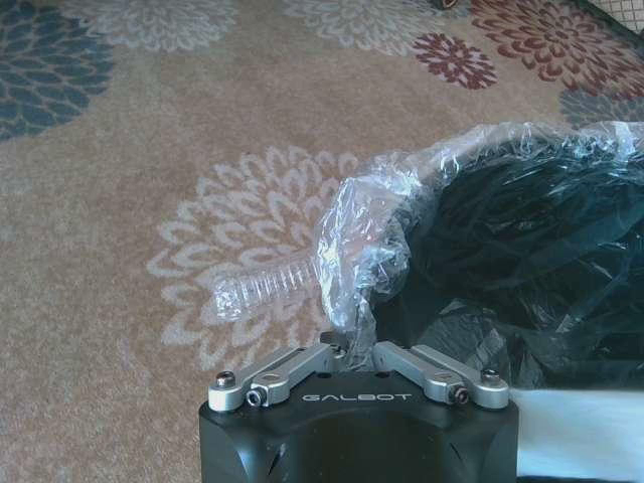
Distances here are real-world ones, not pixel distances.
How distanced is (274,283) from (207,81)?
429 mm

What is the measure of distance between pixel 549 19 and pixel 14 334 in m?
1.507

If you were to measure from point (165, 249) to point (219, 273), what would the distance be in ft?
0.267

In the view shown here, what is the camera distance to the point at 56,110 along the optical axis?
622 millimetres

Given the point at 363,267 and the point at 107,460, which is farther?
the point at 107,460

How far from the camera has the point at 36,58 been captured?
26.37 inches

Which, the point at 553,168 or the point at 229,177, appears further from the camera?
the point at 229,177

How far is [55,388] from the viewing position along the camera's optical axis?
0.422 m

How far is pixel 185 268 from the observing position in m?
0.526

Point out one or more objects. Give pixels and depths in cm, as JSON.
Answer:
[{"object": "grey plastic liner", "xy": [367, 236], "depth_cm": 17.2}]

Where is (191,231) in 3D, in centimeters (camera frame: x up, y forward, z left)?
(2.2, 55.7, 18.6)

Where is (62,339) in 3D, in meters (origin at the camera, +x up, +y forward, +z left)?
(-0.106, 0.449, 0.298)

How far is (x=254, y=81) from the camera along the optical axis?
2.482ft

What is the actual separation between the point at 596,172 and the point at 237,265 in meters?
0.431

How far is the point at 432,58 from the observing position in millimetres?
933

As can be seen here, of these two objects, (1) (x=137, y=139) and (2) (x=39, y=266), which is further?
(1) (x=137, y=139)

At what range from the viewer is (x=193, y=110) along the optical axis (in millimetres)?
683

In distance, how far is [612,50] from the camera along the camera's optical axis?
116.9 cm
